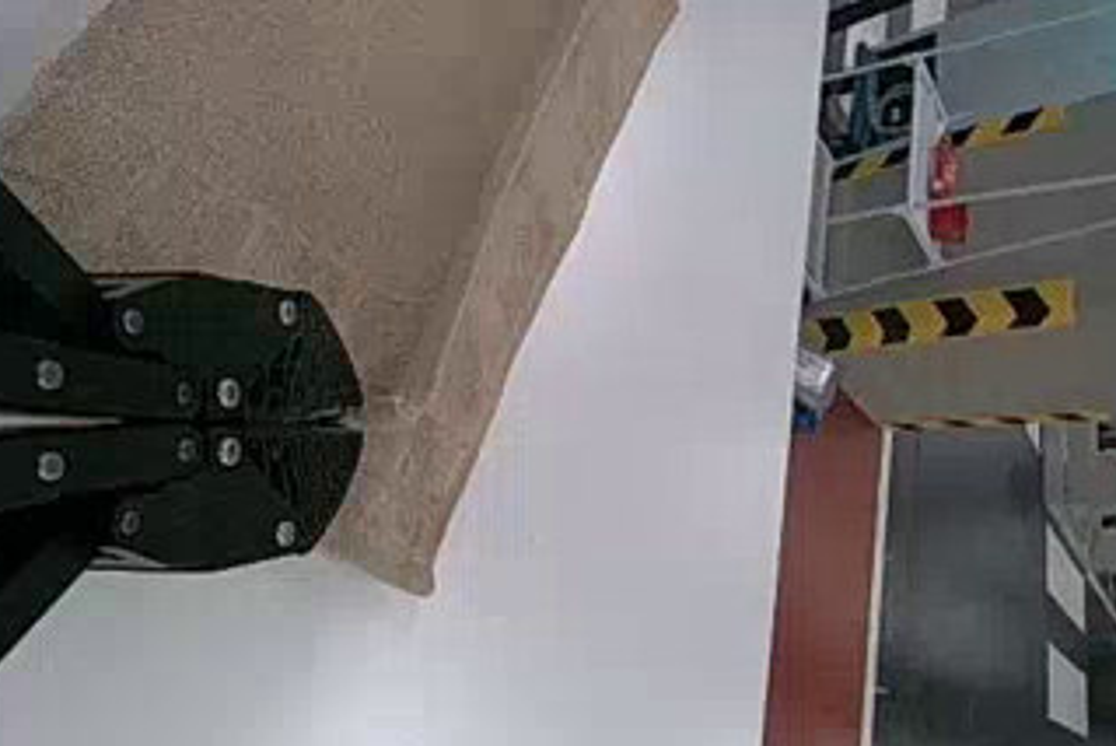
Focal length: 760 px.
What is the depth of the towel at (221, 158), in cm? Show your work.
Real size ~ 19.8 cm
Edge pixels: (35, 78), (540, 295)
Size in the image = sqrt((540 - 35)**2 + (295 - 78)**2) = 550 px
Depth = focal length * real size / size in the image = 760 * 19.8 / 550 = 27.4 cm
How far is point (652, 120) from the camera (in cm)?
47.2
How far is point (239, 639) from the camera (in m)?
0.251
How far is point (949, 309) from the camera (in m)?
2.250
